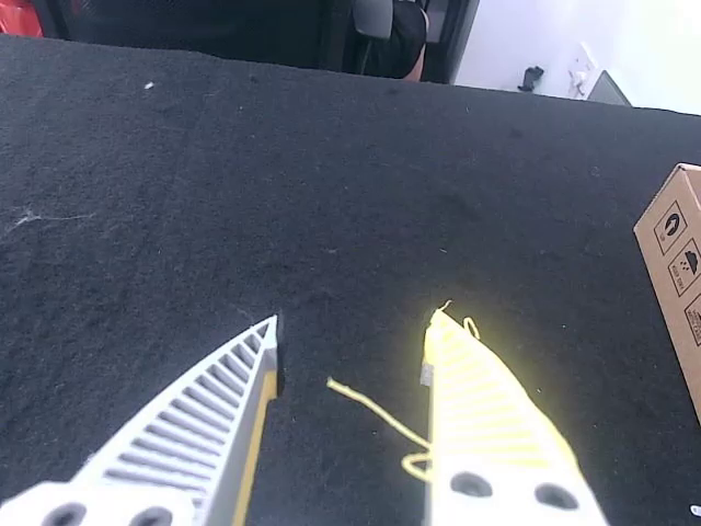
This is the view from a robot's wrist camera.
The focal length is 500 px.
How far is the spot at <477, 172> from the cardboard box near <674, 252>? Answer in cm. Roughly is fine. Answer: Just about 13 centimetres.
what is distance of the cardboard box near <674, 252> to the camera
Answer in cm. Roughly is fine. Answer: Maybe 29 centimetres.
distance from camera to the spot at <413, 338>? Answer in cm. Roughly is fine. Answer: Approximately 25 centimetres.
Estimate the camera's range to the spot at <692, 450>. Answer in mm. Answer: Maybe 226 millimetres.
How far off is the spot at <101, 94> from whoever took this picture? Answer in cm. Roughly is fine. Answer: Maybe 38 centimetres.
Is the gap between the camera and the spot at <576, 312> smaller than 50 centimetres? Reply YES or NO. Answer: YES.
